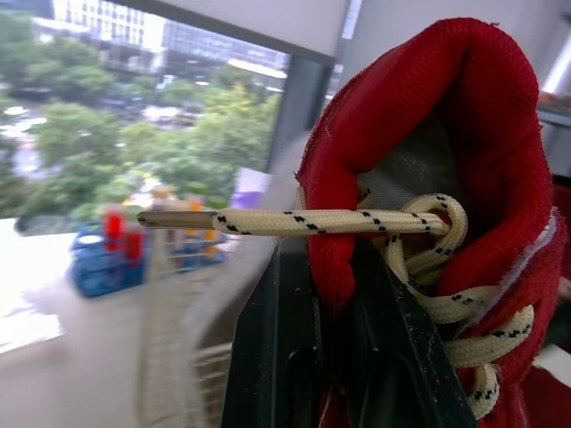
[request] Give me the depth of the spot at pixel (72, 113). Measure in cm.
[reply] roughly 74.2 cm
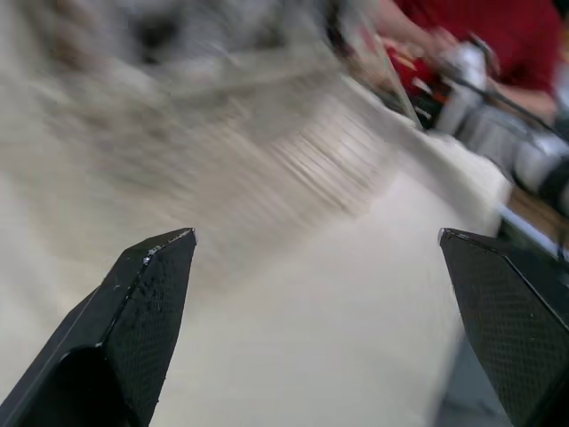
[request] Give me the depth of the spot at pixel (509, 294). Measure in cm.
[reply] roughly 7.1 cm
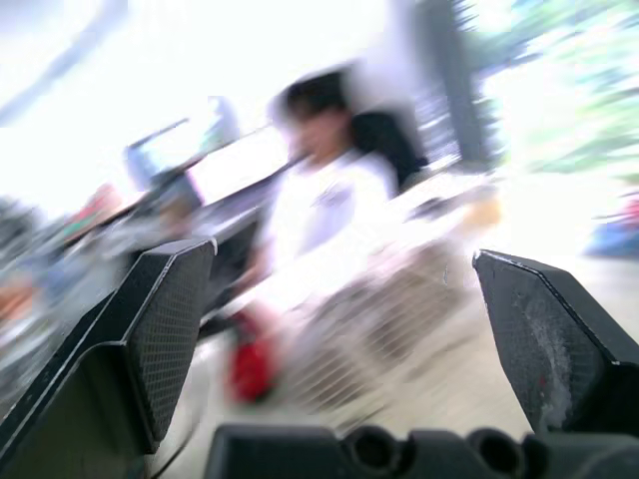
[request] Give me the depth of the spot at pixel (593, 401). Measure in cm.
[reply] roughly 6.1 cm
